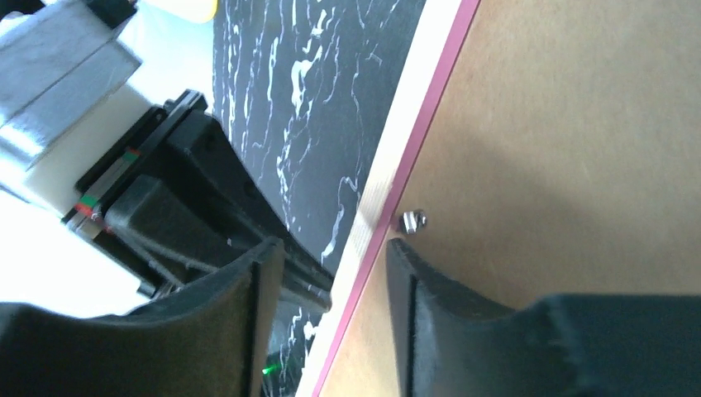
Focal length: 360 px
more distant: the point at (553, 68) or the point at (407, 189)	the point at (407, 189)
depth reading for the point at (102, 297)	0.687 m
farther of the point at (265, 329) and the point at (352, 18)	the point at (352, 18)
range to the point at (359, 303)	0.194 m
